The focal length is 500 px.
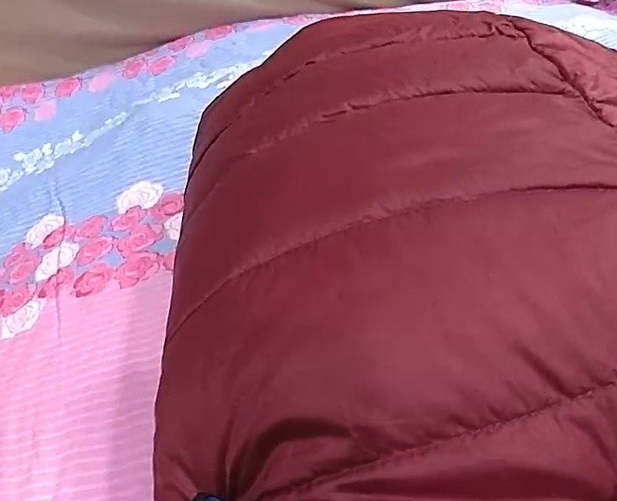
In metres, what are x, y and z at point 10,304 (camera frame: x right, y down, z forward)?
(-0.214, 0.024, 0.305)

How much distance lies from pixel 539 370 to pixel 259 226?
0.297ft

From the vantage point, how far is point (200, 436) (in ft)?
0.386

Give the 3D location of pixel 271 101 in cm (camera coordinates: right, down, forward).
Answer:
(-1.8, -6.5, 20.9)

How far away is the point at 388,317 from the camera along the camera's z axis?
0.112 m

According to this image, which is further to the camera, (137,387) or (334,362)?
(137,387)

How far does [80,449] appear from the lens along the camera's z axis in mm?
198

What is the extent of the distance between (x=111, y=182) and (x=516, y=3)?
0.503 metres

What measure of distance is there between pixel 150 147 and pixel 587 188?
1.170ft

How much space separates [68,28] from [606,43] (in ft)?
1.972

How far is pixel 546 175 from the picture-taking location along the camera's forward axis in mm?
133

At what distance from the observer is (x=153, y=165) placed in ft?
1.267

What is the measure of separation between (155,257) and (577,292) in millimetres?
253

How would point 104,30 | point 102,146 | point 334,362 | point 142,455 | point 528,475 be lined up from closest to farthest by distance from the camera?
point 528,475 < point 334,362 < point 142,455 < point 102,146 < point 104,30

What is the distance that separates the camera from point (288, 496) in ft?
0.315

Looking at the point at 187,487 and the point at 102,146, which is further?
the point at 102,146

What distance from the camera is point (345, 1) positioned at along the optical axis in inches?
21.60

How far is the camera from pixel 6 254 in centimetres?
35.7

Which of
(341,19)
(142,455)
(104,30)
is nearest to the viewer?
(142,455)

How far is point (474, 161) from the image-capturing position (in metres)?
0.141

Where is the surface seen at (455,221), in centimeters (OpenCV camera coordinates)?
(3.8, -0.8, 12.7)

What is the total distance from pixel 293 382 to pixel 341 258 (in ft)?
0.115

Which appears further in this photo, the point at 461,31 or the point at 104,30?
the point at 104,30
